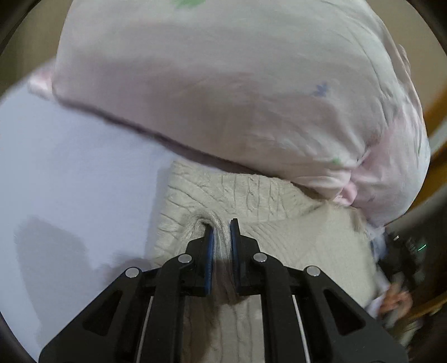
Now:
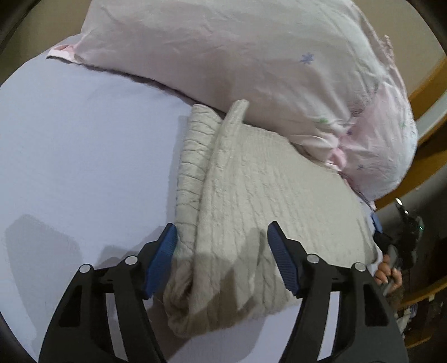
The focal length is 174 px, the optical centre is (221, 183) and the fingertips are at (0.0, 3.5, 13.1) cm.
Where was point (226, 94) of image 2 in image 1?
[217, 139]
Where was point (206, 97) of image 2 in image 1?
[193, 142]
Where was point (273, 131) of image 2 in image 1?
[275, 177]
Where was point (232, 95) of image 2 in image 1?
[224, 142]
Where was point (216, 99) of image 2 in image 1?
[206, 144]
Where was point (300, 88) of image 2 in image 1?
[309, 128]
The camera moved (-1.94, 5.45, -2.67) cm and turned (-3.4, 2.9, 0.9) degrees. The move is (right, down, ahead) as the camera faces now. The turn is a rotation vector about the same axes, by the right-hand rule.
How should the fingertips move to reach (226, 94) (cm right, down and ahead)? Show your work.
Match in image 1: (217, 139)
Lens distortion: too large to triangulate
Depth ~ 18.3 cm
Right of the camera ~ 0.6 cm
Down from the camera ~ -10.5 cm
Offset = (right, down, depth) - fingertips = (0.6, -10.5, 18.3) - (0.0, 3.5, 13.1) = (0.6, -14.0, 5.2) cm
Between the fingers? no
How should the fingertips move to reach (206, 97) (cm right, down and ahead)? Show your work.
Match in image 1: (193, 142)
Lens distortion: too large to triangulate
Depth ~ 18.7 cm
Right of the camera ~ -1.8 cm
Down from the camera ~ -10.2 cm
Offset = (right, down, depth) - fingertips = (-1.8, -10.2, 18.7) - (0.0, 3.5, 13.1) = (-1.8, -13.7, 5.6) cm
Between the fingers? no
